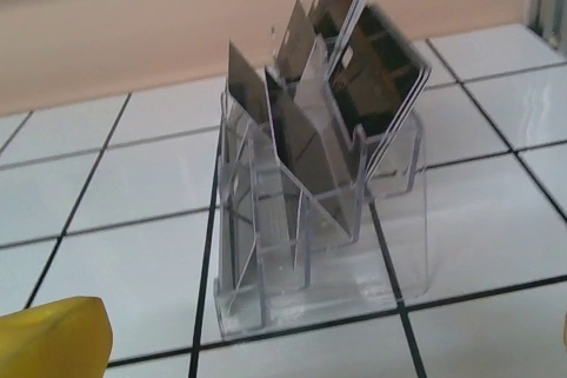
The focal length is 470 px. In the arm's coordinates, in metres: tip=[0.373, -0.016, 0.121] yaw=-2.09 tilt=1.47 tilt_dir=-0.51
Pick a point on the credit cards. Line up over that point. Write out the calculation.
Credit cards: at (337, 84)
Where the gripper would land: below the picture
Offset right in the picture ≈ 0.001 m
Offset up in the picture ≈ 0.159 m
Picture right, in the arm's axes = (cos(yaw), sin(yaw)) = (cos(-2.09), sin(-2.09)) = (-0.496, -0.868)
Picture up, in the arm's axes = (-sin(yaw), cos(yaw)) = (0.868, -0.496)
Move = offset right × picture right + offset up × picture up = 0.001 × (-0.496, -0.868) + 0.159 × (0.868, -0.496) = (0.138, -0.080) m
Goal = tip + move = (0.373, -0.016) + (0.138, -0.080) = (0.511, -0.096) m
Length of the move = √(0.138² + (-0.080)²) = 0.160 m
Lined up to begin with (within 0.02 m)? 0.160 ≥ 0.02, so no
